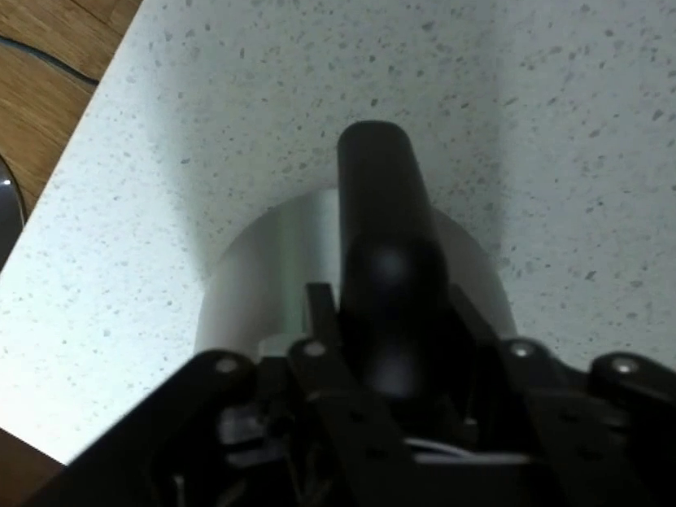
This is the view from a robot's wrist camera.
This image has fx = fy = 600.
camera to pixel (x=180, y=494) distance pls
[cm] roughly 9.6 cm
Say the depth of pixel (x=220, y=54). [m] roughly 0.282 m
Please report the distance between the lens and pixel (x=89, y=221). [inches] roughly 12.4 in
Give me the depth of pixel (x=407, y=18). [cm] roughly 27.6 cm
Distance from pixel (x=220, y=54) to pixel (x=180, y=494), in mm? roughly 232 mm
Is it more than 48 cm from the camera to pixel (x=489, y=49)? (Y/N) N
